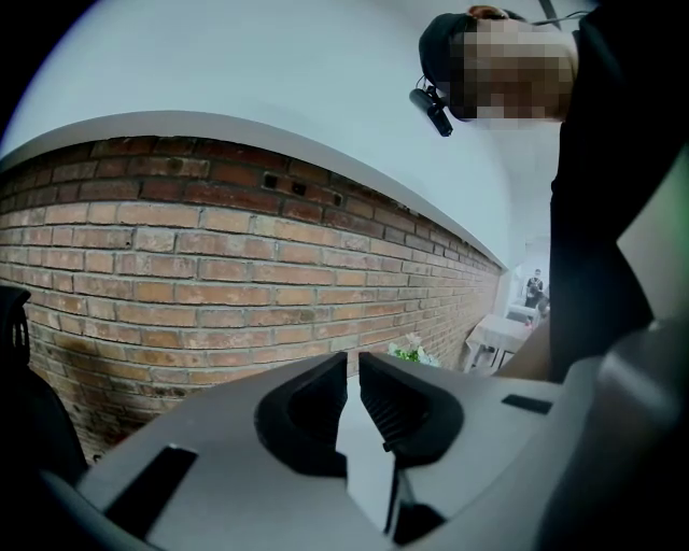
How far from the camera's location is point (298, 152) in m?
0.310

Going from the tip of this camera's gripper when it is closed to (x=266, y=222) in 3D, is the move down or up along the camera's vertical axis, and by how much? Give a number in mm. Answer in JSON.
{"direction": "up", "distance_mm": 184}

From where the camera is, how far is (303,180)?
1.319 feet

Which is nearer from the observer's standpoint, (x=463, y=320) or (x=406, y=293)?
(x=406, y=293)

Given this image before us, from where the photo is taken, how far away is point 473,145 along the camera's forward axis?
718 millimetres

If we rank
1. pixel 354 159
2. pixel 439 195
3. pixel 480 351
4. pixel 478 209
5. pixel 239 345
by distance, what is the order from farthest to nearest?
pixel 480 351 → pixel 478 209 → pixel 439 195 → pixel 239 345 → pixel 354 159

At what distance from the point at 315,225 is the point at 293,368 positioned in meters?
0.412

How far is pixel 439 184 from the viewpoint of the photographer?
0.510 m

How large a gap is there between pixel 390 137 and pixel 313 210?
298 millimetres

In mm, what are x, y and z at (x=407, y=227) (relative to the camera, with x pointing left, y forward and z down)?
(-260, 647, -197)

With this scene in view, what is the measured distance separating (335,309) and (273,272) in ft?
0.731

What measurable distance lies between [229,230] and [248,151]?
0.210 meters

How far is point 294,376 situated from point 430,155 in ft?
2.278

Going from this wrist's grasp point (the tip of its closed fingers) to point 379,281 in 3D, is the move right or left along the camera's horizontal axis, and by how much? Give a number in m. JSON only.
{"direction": "right", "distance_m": 0.118}

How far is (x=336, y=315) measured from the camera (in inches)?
20.45

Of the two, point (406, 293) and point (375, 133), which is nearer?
point (375, 133)

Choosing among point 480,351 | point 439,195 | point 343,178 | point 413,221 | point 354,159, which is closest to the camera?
point 354,159

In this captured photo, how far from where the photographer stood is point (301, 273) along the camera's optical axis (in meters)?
0.442

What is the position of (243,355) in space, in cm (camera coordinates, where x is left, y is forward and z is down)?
(28.1, 37.7, 22.5)

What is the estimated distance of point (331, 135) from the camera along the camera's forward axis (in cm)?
27.9

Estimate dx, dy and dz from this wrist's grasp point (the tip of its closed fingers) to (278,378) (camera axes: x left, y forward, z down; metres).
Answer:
(0.043, -0.037, 0.001)

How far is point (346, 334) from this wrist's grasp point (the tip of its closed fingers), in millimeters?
468

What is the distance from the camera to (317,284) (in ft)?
1.540

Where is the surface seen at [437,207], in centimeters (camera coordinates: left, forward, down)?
(-32.8, 51.3, -24.1)

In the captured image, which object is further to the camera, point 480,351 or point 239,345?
point 480,351

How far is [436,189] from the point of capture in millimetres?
500

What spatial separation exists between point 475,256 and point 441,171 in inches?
40.35
